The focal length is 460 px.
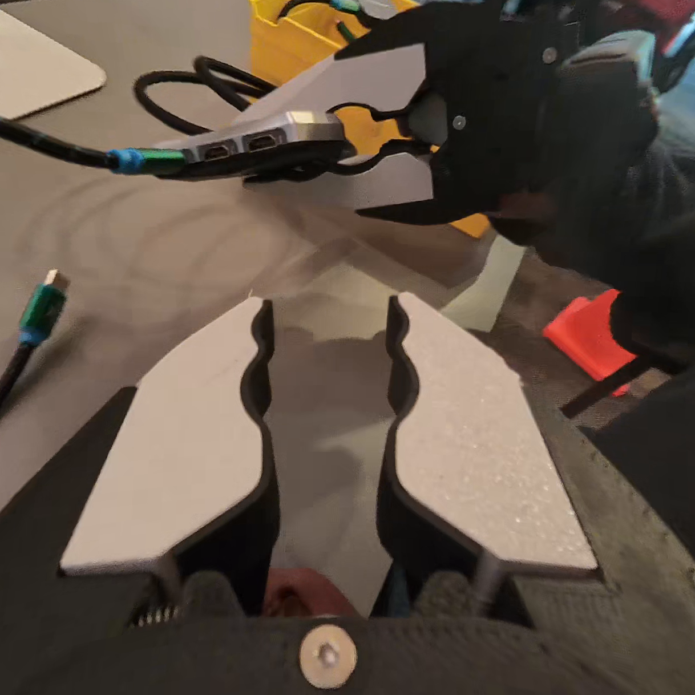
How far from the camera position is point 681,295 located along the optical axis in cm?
31.3

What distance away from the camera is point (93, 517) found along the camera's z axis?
66 millimetres

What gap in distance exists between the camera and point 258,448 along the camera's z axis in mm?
78

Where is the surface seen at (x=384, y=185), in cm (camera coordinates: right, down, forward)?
(1.7, -8.3, 23.3)

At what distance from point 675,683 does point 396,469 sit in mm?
40

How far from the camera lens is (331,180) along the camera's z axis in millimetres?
234

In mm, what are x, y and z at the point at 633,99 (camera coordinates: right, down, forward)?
(100, -88, 164)

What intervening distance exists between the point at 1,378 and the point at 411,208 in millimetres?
228

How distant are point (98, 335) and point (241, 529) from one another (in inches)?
9.67

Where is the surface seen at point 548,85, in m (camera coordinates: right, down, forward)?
(0.085, -0.113, 0.199)

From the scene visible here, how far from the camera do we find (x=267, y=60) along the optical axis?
0.407 m

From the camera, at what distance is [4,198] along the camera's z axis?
30.6 cm

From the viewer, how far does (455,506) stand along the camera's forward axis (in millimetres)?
70

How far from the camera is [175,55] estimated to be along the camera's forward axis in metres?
0.485

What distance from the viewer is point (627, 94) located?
0.520 ft

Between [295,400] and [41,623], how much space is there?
0.771ft
